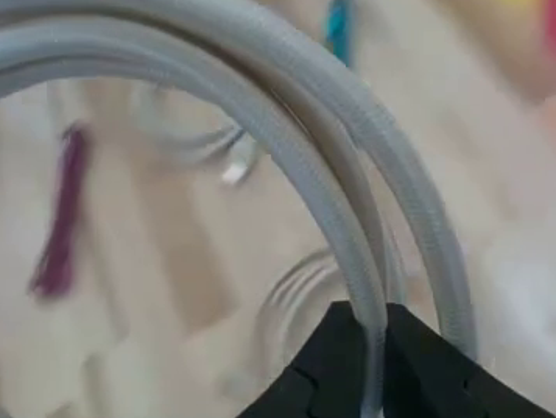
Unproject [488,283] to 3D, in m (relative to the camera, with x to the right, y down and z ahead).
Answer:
(0.142, 0.050, 0.333)

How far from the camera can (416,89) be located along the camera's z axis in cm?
40.6

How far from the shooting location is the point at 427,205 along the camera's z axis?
0.090 metres

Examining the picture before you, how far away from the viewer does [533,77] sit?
1.235ft

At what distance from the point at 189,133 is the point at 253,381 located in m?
0.221

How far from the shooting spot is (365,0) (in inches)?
17.94

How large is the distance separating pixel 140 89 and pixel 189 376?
0.267 m

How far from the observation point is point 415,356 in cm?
7.6

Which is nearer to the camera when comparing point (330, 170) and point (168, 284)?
point (330, 170)

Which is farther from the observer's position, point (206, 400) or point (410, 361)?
point (206, 400)

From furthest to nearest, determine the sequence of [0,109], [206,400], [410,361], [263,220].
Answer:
[0,109] > [263,220] > [206,400] > [410,361]

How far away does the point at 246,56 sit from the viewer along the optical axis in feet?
0.296

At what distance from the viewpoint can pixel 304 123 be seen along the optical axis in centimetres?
9.5

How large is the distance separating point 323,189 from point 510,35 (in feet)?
1.235

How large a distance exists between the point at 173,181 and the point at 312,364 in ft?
1.282

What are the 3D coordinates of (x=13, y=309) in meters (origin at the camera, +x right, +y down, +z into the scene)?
(-0.229, 0.088, 0.459)

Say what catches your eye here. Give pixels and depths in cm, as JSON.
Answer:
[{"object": "coil", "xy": [134, 95], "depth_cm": 49.5}]

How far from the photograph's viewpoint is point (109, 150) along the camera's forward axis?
0.489 m
